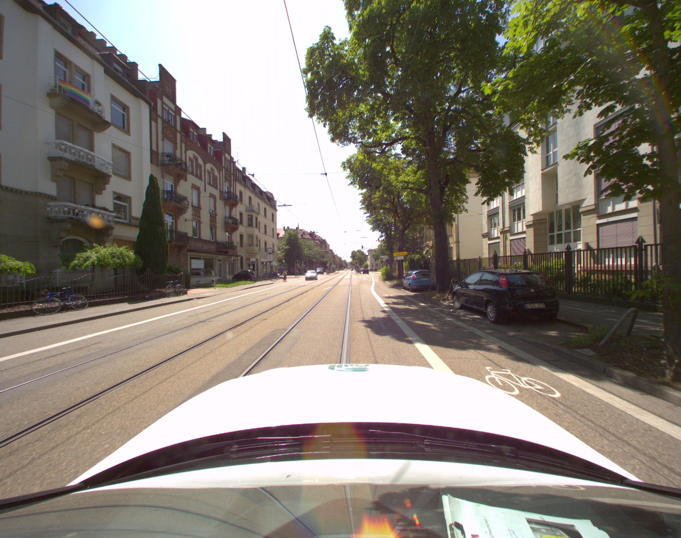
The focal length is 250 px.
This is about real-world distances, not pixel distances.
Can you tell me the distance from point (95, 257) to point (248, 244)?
3019cm

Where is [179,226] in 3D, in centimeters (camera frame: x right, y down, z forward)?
(-1662, -405, 2556)

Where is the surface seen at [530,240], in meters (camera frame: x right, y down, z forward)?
(15.22, -2.18, 20.95)

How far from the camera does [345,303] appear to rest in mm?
11204

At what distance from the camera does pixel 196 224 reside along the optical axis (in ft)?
94.6

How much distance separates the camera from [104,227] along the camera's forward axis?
16.5 metres

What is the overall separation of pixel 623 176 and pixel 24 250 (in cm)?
2346

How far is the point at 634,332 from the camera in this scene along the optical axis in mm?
4984

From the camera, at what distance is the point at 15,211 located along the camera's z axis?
13200mm

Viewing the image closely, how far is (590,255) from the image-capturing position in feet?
30.9

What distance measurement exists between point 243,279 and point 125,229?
1435cm

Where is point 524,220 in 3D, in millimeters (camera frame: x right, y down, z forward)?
(15381, -4005, 21891)

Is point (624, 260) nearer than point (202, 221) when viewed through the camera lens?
Yes

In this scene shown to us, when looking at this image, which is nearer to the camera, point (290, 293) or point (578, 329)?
point (578, 329)

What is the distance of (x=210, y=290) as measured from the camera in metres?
19.8

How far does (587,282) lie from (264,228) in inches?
1935

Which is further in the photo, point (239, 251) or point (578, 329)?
point (239, 251)

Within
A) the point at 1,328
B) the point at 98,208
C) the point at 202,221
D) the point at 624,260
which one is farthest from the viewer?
the point at 202,221

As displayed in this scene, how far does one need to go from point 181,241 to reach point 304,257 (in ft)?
171

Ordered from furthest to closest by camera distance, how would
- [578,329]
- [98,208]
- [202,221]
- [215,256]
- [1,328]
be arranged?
[215,256]
[202,221]
[98,208]
[1,328]
[578,329]

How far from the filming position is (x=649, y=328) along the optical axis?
5.64 m

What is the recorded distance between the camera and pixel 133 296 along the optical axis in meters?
13.0

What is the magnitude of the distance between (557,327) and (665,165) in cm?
399
